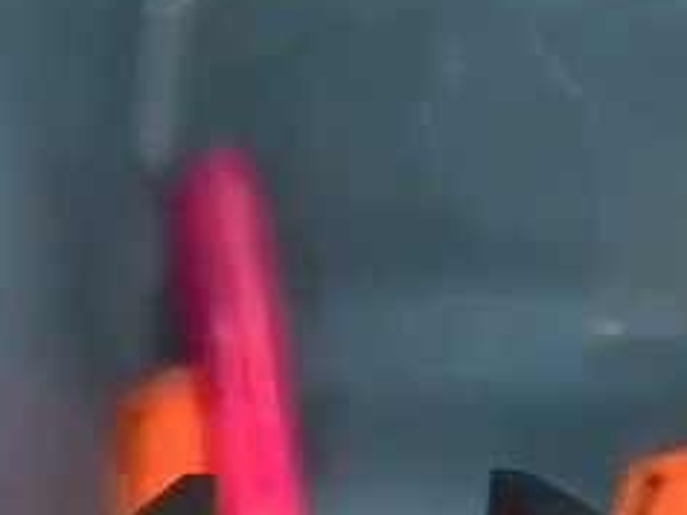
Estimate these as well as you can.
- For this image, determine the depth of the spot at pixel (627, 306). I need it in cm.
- Looks like 14.4 cm.
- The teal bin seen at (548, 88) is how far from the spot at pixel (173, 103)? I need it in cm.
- Roughly 5.6 cm.
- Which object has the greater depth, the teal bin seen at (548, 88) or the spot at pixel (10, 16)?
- That would be the teal bin seen at (548, 88).
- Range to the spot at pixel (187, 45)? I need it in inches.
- Its depth is about 5.8 in.
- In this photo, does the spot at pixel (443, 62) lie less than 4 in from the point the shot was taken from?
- No
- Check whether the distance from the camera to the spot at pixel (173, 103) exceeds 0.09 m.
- Yes
